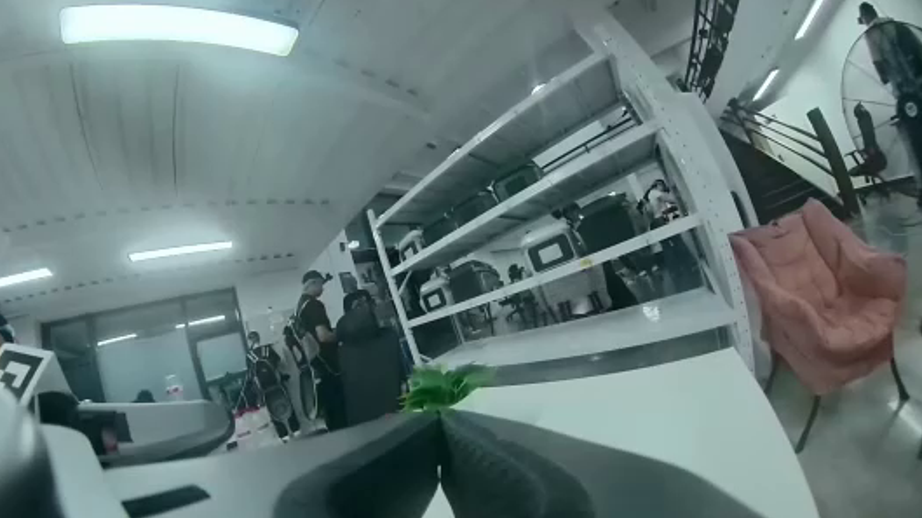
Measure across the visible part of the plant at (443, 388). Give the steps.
Physical size ≈ 12.6 cm
Edge pixels: (408, 388), (478, 388)
Apparent size = 478 - 408 = 70 px
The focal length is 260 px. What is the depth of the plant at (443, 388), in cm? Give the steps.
Distance from the camera = focal length · physical size / apparent size = 260 · 12.6 / 70 = 46.8 cm
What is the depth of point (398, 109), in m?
1.90
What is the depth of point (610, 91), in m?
1.12
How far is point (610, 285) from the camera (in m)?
2.51
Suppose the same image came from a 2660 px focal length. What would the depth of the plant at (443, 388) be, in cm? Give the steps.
Distance from the camera = focal length · physical size / apparent size = 2660 · 12.6 / 70 = 478.8 cm
